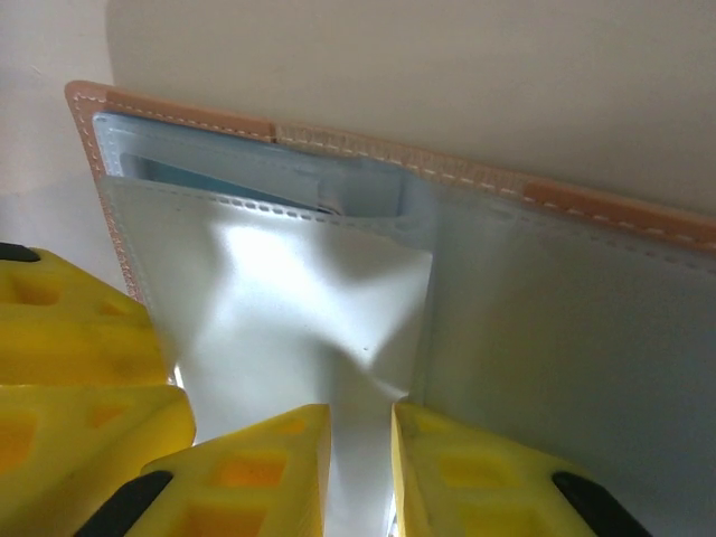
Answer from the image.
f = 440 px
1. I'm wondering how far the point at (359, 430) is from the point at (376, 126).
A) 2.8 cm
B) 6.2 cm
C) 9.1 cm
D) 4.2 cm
B) 6.2 cm
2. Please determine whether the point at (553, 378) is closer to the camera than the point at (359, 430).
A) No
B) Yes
B) Yes
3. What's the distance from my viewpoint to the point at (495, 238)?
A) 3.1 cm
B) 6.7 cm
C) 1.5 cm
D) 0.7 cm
B) 6.7 cm
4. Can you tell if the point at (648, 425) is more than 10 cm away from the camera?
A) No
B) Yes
A) No
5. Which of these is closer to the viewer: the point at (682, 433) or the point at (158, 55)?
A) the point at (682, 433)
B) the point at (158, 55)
A) the point at (682, 433)
